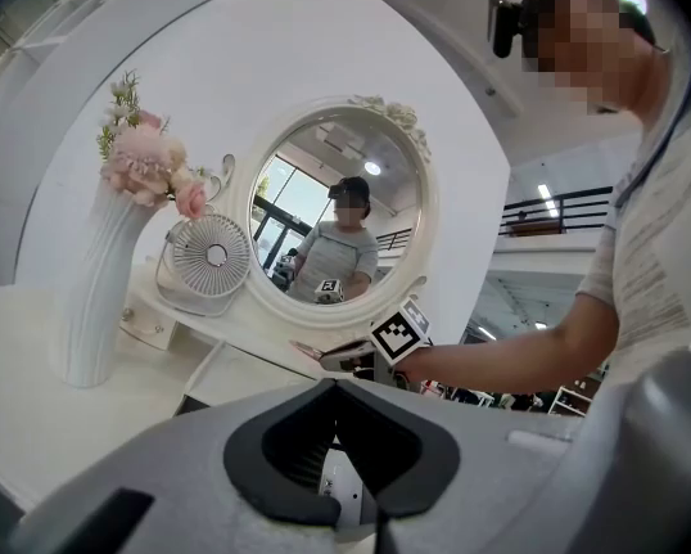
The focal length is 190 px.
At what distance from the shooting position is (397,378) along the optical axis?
281 millimetres

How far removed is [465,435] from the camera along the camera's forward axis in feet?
0.153

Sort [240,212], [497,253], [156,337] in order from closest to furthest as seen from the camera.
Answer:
[156,337], [240,212], [497,253]

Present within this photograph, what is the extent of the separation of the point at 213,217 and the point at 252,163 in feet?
0.590

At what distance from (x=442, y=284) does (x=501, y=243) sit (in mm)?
2913

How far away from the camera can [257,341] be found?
35.2cm

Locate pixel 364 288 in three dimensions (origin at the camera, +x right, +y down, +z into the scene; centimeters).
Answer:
(5.1, 3.1, 52.9)

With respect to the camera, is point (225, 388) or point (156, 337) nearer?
point (225, 388)

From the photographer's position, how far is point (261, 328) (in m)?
0.421

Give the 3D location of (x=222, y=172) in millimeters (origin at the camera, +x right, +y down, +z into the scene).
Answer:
(-272, -239, 363)

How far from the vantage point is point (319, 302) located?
19.02 inches

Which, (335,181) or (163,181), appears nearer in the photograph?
(163,181)

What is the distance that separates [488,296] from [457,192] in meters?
3.997

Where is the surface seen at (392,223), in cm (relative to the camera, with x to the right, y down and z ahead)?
(14.2, -16.4, 57.4)

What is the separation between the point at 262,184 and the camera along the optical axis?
1.416ft

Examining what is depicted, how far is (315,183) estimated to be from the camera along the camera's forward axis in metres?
0.503

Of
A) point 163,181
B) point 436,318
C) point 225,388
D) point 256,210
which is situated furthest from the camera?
point 436,318

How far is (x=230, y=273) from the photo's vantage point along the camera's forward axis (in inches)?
12.90

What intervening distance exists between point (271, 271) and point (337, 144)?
409 mm

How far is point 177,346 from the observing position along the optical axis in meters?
0.294

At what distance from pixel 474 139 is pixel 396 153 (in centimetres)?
47.7

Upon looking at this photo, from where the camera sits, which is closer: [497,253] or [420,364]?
[420,364]

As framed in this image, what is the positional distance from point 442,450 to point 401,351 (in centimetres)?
23.4
